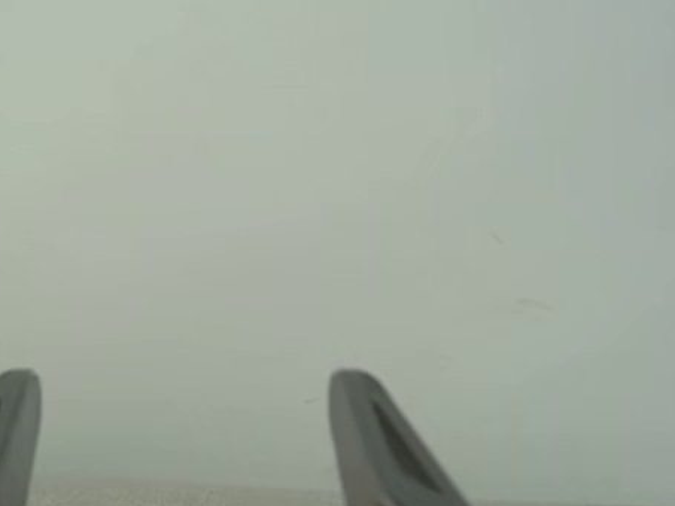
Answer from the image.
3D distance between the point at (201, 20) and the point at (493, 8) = 0.201 meters.
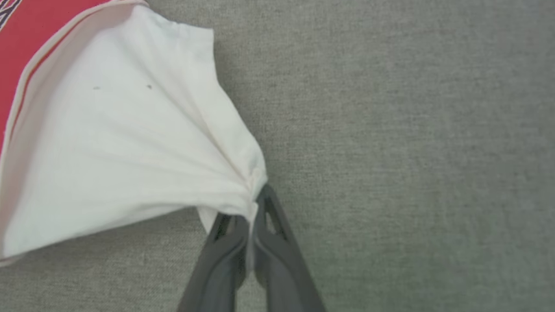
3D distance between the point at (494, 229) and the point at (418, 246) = 0.029 meters.
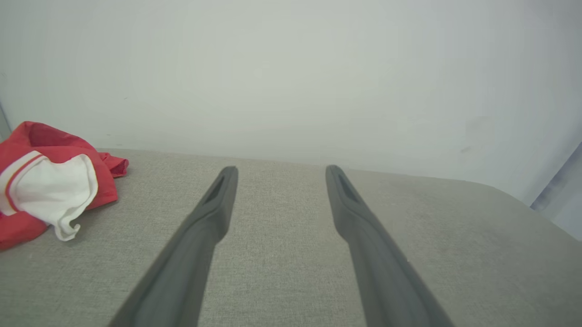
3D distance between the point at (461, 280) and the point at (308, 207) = 0.215 meters.
